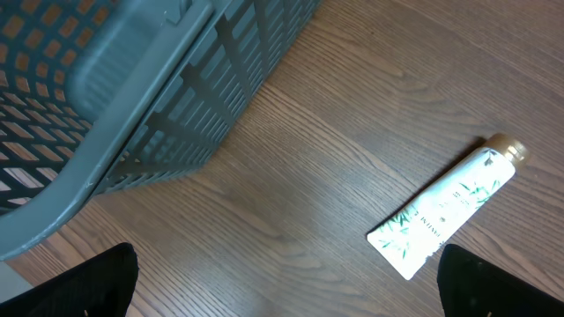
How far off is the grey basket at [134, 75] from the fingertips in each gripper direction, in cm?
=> Left 7.3 cm; up 4.8 cm; forward 7.3 cm.
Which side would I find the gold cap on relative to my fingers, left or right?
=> Right.
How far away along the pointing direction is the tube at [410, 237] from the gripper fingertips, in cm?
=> About 20.9 cm.
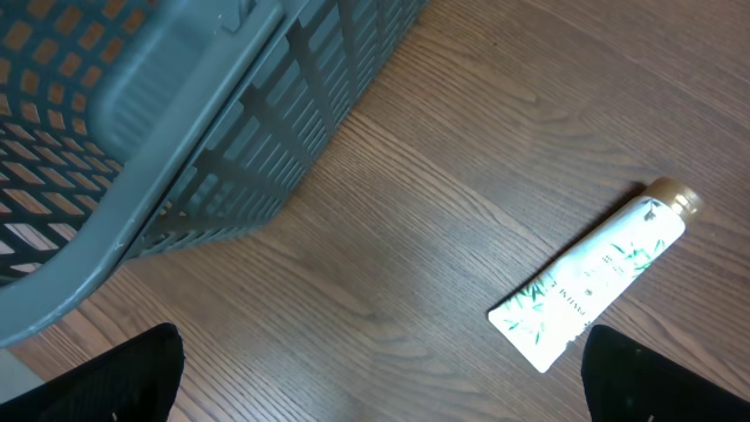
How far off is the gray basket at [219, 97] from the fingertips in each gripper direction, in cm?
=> Left 5.7 cm; up 4.9 cm; forward 7.3 cm.
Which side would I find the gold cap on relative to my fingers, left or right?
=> Right.
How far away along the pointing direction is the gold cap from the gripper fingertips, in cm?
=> About 25.1 cm.
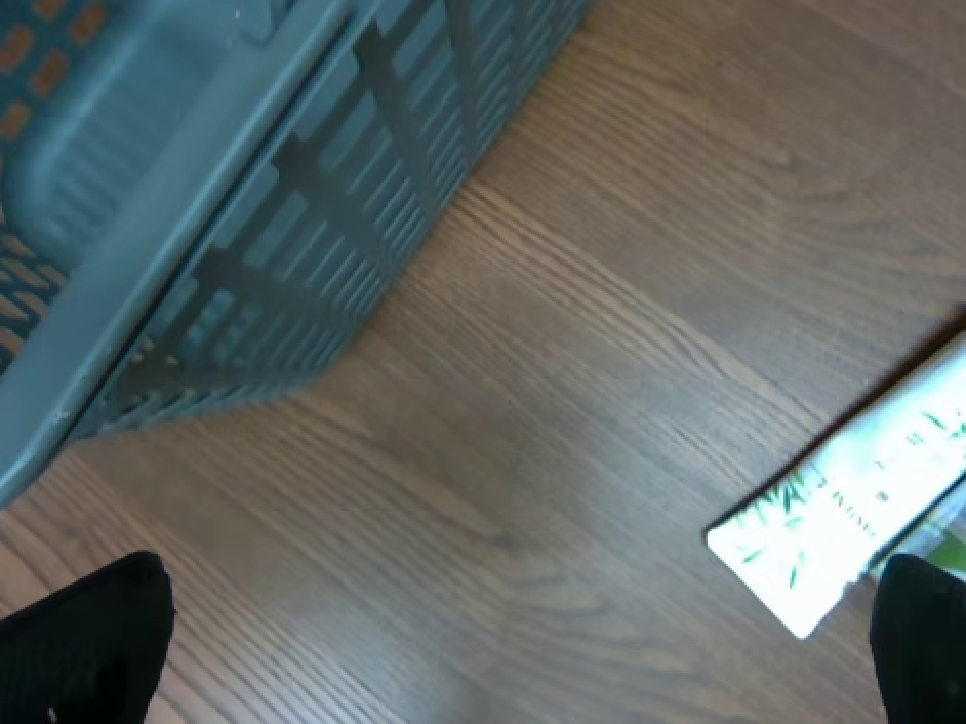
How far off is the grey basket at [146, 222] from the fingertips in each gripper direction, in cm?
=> Left 7.6 cm; up 3.6 cm; forward 6.7 cm.
